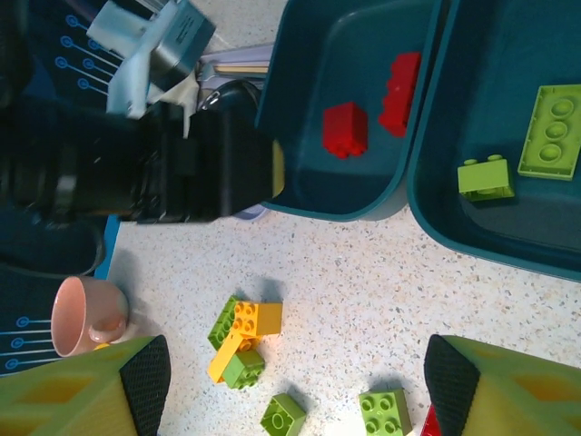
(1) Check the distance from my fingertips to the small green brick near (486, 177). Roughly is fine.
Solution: 21 centimetres
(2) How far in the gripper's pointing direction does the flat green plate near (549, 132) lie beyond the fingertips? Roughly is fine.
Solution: 18 centimetres
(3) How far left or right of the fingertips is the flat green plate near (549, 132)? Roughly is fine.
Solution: right 18 centimetres
